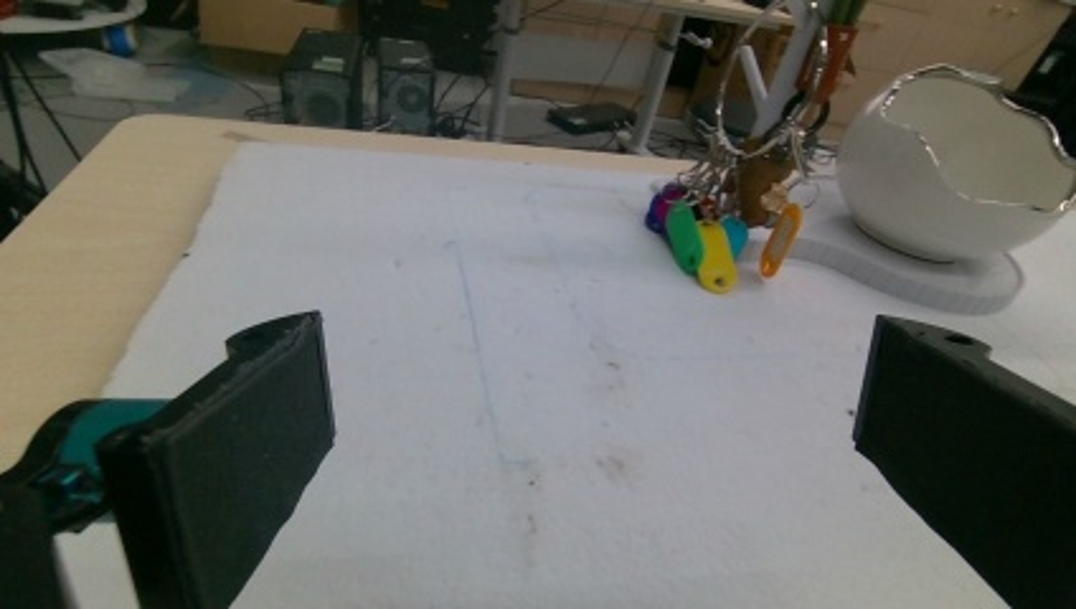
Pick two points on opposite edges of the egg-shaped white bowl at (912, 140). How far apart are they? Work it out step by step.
True size ≈ 12.5 cm
Opposite edges: (880, 92), (1018, 245)
Size in pixels = √((1018 − 880)² + (245 − 92)²) = 206 px
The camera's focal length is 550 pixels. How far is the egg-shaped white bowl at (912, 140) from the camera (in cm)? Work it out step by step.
Distance from the camera = focal length × true size / size in pixels = 550 × 12.5 / 206 = 33.4 cm
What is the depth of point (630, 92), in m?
2.206
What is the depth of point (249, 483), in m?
0.067
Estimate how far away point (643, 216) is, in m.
0.371
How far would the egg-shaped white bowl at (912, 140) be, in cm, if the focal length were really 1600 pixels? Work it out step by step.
Distance from the camera = focal length × true size / size in pixels = 1600 × 12.5 / 206 = 97.1 cm
